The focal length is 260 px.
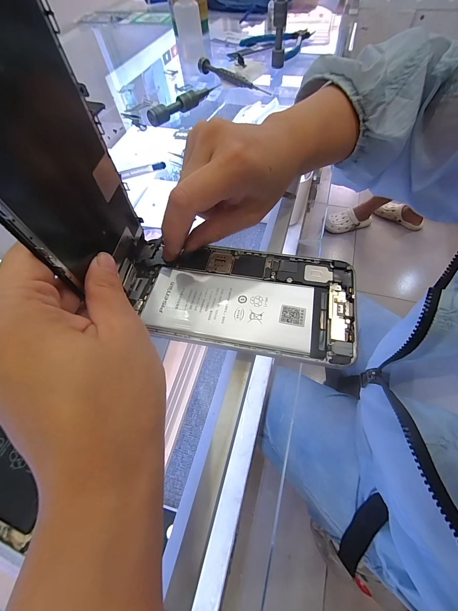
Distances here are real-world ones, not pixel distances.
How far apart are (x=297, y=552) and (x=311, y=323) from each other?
3.196ft

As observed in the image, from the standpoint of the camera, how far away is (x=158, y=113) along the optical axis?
29.5 cm

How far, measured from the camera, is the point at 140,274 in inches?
7.67

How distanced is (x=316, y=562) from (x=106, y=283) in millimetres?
1061

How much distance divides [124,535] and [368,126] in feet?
0.950

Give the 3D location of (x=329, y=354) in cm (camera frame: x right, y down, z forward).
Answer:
(5.9, 2.8, 15.2)

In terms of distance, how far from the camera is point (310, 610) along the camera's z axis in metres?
0.751

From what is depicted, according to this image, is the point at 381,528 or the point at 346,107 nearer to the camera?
the point at 346,107

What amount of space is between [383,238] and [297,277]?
4.635 feet

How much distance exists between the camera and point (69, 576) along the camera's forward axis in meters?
0.079

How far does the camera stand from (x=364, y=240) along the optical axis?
1.342 metres

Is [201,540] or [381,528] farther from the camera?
[381,528]

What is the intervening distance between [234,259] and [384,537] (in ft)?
1.271

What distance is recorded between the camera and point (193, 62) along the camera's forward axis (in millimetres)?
398

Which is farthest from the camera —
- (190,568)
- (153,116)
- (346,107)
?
(153,116)

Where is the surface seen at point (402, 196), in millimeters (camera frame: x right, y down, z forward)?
(205, -130, 294)

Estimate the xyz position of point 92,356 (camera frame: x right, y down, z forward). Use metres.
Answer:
(-0.049, 0.018, 0.099)

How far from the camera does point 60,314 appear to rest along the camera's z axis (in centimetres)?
10.6

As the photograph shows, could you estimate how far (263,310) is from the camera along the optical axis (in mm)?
169

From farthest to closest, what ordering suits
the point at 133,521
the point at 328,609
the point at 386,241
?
the point at 386,241, the point at 328,609, the point at 133,521

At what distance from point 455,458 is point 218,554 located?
0.326m

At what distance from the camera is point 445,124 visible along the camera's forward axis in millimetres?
222

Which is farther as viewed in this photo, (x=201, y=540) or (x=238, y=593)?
(x=238, y=593)
